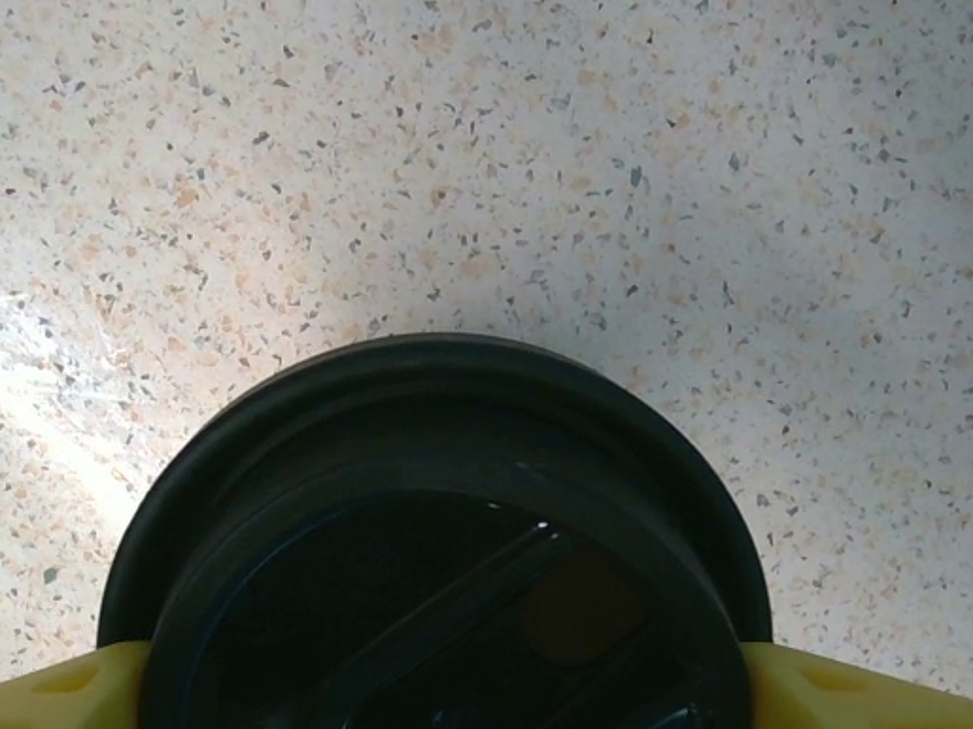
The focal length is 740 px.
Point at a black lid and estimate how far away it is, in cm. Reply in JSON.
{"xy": [446, 597], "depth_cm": 8.5}
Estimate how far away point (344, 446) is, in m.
0.082
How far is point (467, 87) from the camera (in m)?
0.187
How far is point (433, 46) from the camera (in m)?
0.185
